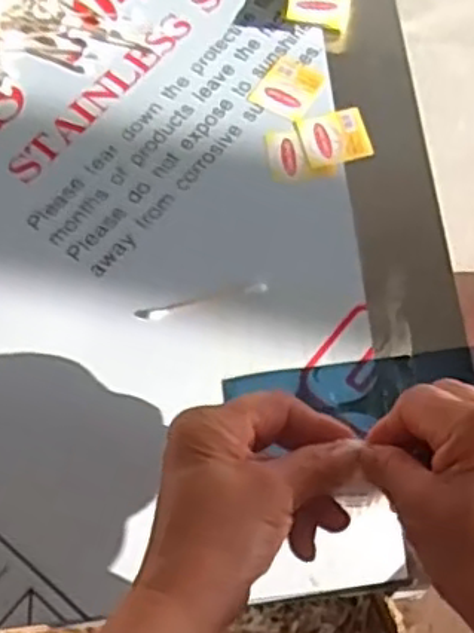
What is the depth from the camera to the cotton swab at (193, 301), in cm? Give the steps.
Edges: (136, 317), (268, 285)
Actual size parallel to the image plane ≈ 8.3 cm
Apparent size = √((268 - 136)² + (317 - 285)²) = 136 px
Focal length ≈ 830 px
Distance = focal length × actual size / apparent size = 830 × 8.3 / 136 = 50.7 cm
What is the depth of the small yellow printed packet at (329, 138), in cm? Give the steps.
Edges: (301, 147), (367, 129)
Actual size parallel to the image plane ≈ 4.5 cm
Apparent size = √((367 - 301)² + (147 - 129)²) = 68 px
Distance = focal length × actual size / apparent size = 830 × 4.5 / 68 = 54.9 cm
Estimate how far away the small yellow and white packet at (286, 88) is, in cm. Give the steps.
Edges: (305, 64), (270, 111)
Actual size parallel to the image plane ≈ 4.1 cm
Apparent size = √((305 - 270)² + (111 - 64)²) = 59 px
Distance = focal length × actual size / apparent size = 830 × 4.1 / 59 = 57.7 cm
